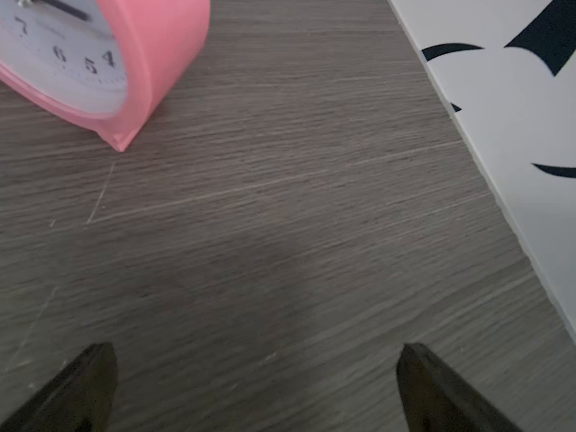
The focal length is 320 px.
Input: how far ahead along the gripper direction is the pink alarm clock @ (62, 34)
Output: Approx. 59 mm.
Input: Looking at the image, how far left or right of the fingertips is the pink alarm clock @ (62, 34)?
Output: Left 74 mm.
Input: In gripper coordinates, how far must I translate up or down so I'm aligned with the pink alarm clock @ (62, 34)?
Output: Up 79 mm.
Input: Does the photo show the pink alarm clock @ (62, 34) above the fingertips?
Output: Yes.
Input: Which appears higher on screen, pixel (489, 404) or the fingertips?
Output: The fingertips.
